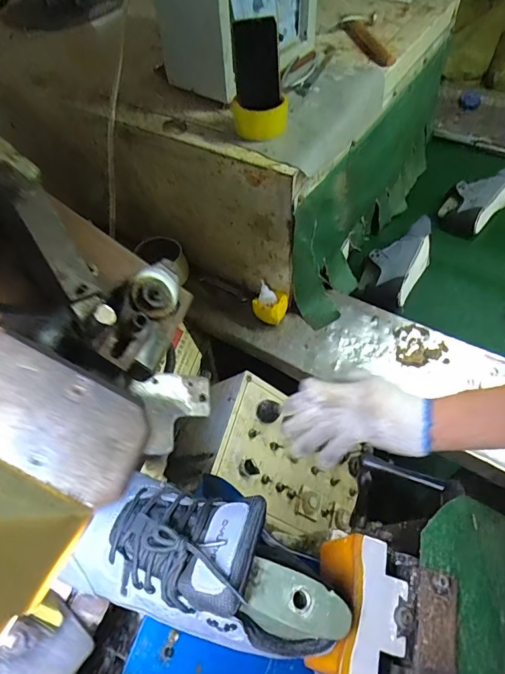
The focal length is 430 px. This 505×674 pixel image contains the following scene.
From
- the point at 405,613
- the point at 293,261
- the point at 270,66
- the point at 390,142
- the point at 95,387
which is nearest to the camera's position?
the point at 95,387

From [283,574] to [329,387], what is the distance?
0.642 ft

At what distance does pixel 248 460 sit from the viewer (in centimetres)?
69.9

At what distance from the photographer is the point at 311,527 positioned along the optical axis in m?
0.740

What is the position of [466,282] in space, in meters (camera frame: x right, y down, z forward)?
(0.517, -0.130, 1.046)

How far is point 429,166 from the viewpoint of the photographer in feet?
4.228

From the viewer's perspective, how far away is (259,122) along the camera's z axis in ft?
2.523

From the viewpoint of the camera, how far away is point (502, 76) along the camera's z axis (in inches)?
70.19

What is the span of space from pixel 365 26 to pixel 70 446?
1196mm

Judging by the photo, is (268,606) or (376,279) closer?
(268,606)

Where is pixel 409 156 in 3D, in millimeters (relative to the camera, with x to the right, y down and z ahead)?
(440, -507, 1217)

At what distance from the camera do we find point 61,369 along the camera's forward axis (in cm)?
16.3

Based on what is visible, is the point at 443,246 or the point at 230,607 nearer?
the point at 230,607

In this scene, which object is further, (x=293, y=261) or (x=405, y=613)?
(x=293, y=261)

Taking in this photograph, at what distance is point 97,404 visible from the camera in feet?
0.545

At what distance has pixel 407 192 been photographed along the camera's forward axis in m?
1.249

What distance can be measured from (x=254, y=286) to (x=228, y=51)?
453 millimetres

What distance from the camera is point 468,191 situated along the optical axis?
44.32 inches

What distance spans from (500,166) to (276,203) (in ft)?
3.020

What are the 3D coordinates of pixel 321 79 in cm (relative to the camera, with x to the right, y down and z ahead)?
(14.0, -52.3, 88.4)

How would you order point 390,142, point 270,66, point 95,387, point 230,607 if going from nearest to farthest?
point 95,387 → point 230,607 → point 270,66 → point 390,142

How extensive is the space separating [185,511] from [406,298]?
0.796m

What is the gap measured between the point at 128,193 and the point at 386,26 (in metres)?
0.738
